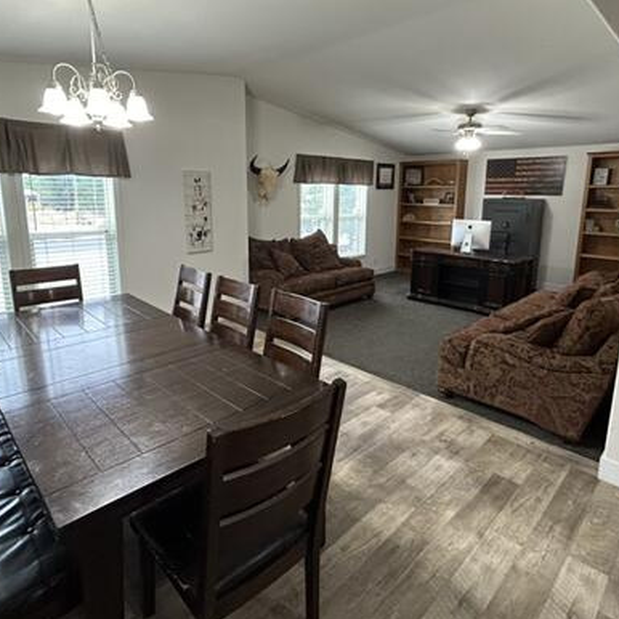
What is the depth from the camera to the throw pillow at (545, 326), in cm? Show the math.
Opposite edges: (526, 342), (573, 311)
Real size parallel to the image plane ≈ 37.6 cm
Size in pixels = √((573 − 526)² + (342 − 311)²) = 56 px
Focal length ≈ 410 px
Depth = focal length × real size ÷ size in pixels = 410 × 37.6 ÷ 56 = 275.3 cm
